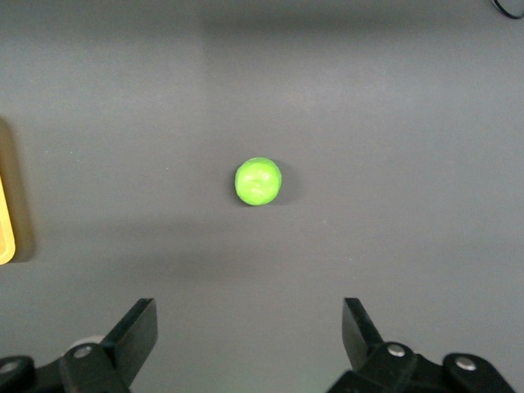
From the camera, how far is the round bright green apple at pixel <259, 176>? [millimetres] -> Looks like 484 millimetres.
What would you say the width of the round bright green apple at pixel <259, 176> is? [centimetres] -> That'd be about 7.2 centimetres.
